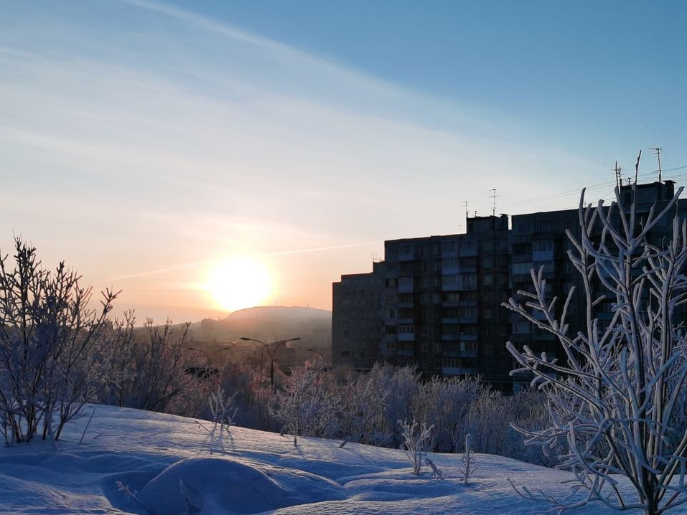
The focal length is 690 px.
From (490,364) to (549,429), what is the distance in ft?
176

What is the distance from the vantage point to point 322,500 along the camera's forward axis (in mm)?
5437

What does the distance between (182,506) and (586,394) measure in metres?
2.92

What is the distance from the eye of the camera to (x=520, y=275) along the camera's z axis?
54.8 m

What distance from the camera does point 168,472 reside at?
212 inches

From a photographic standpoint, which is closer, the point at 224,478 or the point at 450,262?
the point at 224,478

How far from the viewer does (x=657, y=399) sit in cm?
402

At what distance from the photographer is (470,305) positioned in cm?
5852

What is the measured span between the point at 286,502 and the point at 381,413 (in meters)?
17.0

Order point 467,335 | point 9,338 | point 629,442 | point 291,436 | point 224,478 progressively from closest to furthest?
point 629,442 → point 224,478 → point 9,338 → point 291,436 → point 467,335

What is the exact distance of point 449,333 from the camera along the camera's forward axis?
59.6 metres

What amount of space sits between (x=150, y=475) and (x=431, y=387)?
1984cm

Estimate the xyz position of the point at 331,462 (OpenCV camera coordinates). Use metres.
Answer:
(-0.14, 2.14, 7.16)

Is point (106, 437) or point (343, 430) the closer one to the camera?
point (106, 437)

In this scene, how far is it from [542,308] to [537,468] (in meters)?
3.75

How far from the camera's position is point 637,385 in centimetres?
395

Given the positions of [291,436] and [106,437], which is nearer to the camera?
[106,437]

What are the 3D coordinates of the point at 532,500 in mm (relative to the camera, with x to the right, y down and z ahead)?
(1258, 1651, 4834)

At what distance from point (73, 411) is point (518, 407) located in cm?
1965

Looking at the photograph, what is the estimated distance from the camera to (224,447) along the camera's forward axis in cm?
776

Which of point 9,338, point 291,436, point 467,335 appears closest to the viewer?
point 9,338

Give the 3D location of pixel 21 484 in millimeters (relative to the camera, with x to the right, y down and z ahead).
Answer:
(-2469, 1754, 4990)

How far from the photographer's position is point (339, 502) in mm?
4983
